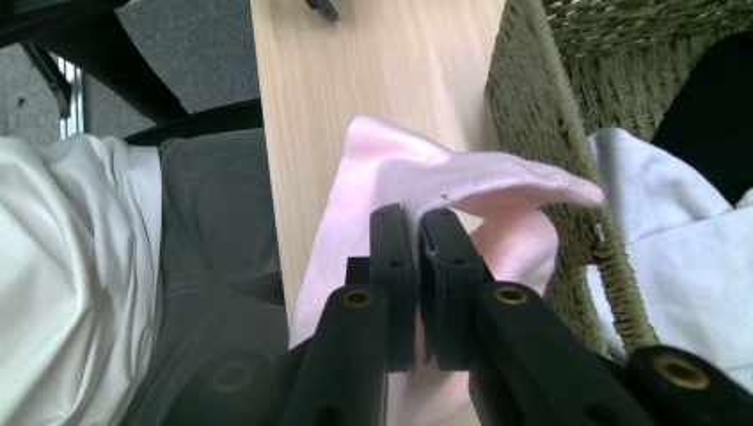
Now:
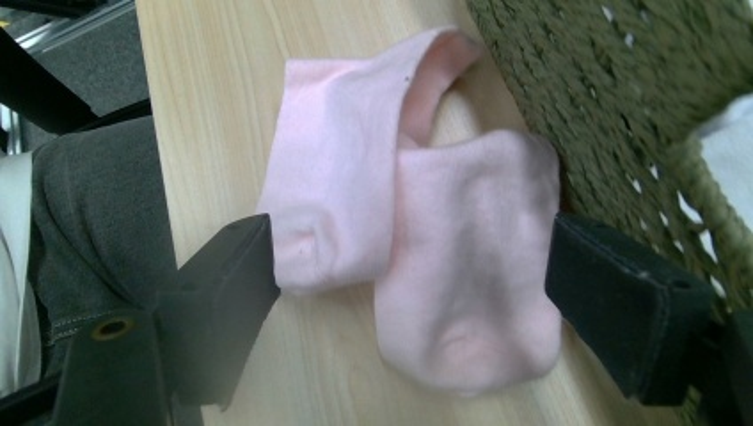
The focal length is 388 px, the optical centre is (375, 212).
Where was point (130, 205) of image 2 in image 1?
[229, 205]
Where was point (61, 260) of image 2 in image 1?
[177, 238]
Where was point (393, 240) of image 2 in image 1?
hidden
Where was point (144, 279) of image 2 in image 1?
[231, 258]
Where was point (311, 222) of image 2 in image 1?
hidden
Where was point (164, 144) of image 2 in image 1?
[276, 182]
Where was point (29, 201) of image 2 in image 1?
[160, 194]
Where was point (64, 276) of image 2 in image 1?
[179, 250]
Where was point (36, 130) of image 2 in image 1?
[95, 85]
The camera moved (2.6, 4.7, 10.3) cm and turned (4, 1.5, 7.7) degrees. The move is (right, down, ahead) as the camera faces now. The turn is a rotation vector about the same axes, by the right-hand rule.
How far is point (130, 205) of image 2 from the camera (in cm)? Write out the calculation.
Same point in image 1: (229, 205)
Lens distortion: small
Without the rotation = (229, 205) rotated by (-4, -1.5, -7.7) degrees = (219, 253)
Shift in x = 219 - 130 = 89 px
Pixels from centre = 219 - 375 = -156 px
Depth = (focal length · move right - pixels from centre · move ahead) / shift = (388 · 2.6 - (-156) · 10.3) / 89 = (1008.8 - (-1606.8)) / 89 = 2615.6 / 89 = 29.4 cm
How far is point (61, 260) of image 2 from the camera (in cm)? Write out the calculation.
Same point in image 1: (177, 238)
Lens distortion: small
Without the rotation = (177, 238) rotated by (-4, -1.5, -7.7) degrees = (169, 294)
Shift in x = 169 - 61 = 108 px
Pixels from centre = 169 - 375 = -206 px
Depth = (focal length · move right - pixels from centre · move ahead) / shift = (388 · 2.6 - (-206) · 10.3) / 108 = (1008.8 - (-2121.8)) / 108 = 3130.6 / 108 = 29.0 cm
